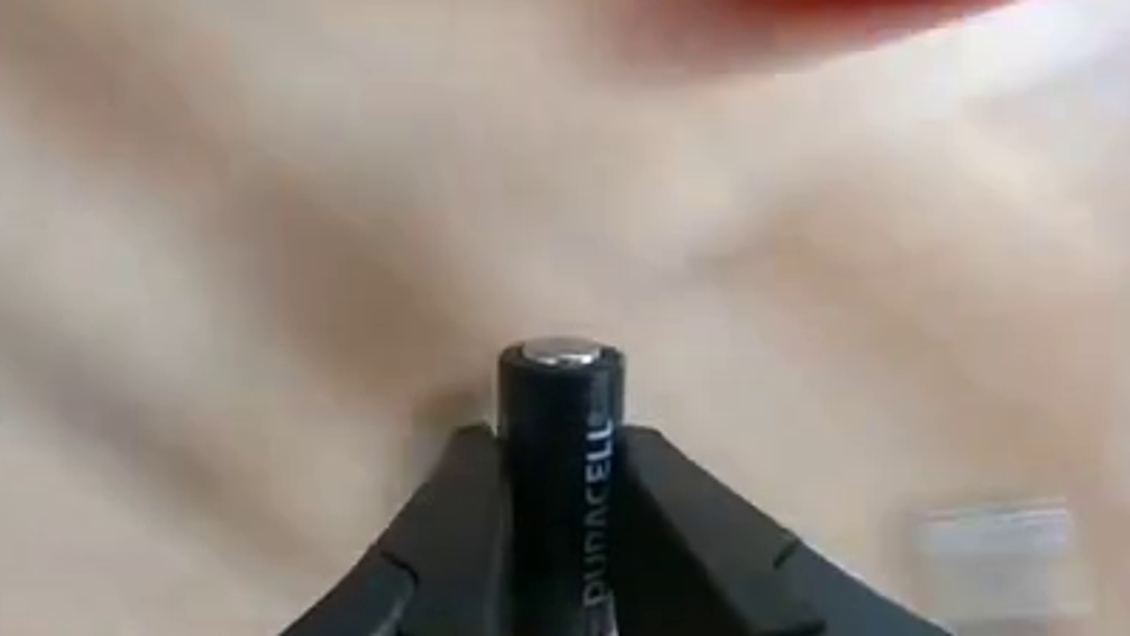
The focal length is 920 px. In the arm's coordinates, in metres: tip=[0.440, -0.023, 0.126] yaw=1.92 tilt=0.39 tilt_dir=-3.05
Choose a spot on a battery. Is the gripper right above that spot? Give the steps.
Battery: pixel (560, 555)
Spot straight below the gripper: (561, 470)
Offset right in the image ≈ -0.004 m
Offset up in the image ≈ -0.007 m
Image right, in the arm's axes = (cos(yaw), sin(yaw)) = (cos(1.92), sin(1.92)) = (-0.342, 0.940)
Image up, in the arm's axes = (-sin(yaw), cos(yaw)) = (-0.940, -0.342)
Move = offset right · image right + offset up · image up = -0.004 · (-0.342, 0.940) + (-0.007) · (-0.940, -0.342) = (0.008, -0.001) m
New position = tip + move = (0.440, -0.023) + (0.008, -0.001) = (0.448, -0.024) m
Distance to move = √(0.008² + (-0.001)²) = 0.008 m
Lined up (within 0.02 m)? 0.008 < 0.02, so yes
